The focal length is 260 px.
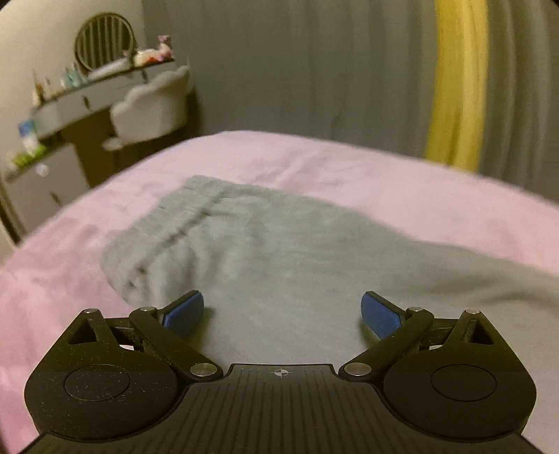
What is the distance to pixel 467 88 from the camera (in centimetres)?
66.1

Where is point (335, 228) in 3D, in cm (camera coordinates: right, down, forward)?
(4.8, -0.2, 22.5)

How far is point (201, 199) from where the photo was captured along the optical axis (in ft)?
0.693

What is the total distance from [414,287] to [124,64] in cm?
160.6

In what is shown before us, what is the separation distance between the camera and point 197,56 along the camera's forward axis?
1167 millimetres

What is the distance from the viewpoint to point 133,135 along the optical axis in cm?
106.6

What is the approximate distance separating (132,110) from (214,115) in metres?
0.499

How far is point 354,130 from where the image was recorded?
102.4 centimetres

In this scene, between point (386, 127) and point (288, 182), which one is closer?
point (288, 182)

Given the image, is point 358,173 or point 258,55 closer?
point 358,173

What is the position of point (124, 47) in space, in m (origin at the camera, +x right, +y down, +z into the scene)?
(-1.048, -1.233, 1.186)

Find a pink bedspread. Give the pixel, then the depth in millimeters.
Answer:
(384,175), 346 millimeters

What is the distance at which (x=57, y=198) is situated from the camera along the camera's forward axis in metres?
0.935

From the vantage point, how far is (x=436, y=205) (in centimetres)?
28.0

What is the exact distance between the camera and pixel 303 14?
80.4 centimetres

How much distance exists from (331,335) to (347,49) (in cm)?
105.5

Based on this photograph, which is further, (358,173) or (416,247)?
(358,173)

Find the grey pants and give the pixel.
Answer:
[280,244]

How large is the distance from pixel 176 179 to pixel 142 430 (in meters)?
0.383
